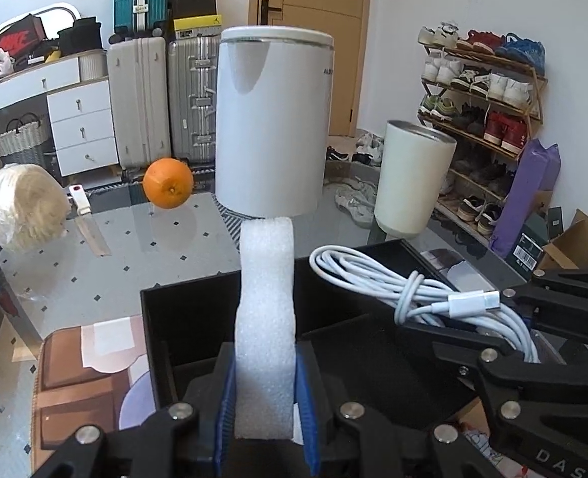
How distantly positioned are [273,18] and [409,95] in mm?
1059

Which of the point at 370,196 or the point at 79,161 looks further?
the point at 79,161

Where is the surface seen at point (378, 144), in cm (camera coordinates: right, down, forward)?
(56.3, -63.2, 194.1)

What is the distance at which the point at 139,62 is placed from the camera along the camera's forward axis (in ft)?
3.956

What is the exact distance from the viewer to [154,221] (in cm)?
34.7

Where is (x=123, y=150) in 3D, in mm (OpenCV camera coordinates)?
(-886, -494, 1422)

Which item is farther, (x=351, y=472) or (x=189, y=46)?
(x=189, y=46)

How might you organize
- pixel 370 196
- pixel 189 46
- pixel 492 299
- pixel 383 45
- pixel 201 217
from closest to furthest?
pixel 492 299
pixel 201 217
pixel 370 196
pixel 189 46
pixel 383 45

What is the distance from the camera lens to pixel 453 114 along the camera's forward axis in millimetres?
1404

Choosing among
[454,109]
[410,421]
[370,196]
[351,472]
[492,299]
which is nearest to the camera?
[351,472]

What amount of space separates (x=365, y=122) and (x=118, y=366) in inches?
100.04

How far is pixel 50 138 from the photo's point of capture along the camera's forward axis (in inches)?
49.38

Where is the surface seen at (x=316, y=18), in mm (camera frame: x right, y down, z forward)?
(203, -1614, 1842)

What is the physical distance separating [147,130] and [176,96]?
23.5 centimetres

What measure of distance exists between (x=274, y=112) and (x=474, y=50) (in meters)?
1.420

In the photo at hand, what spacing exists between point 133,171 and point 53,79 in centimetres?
71.0

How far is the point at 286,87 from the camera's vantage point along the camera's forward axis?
0.298m

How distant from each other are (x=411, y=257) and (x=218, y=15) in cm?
172.6

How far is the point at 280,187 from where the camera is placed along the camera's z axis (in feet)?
1.193

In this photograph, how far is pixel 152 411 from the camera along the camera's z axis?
156mm

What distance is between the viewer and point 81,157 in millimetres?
1333

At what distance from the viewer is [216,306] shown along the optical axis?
0.167 metres

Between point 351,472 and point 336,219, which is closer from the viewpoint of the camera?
point 351,472
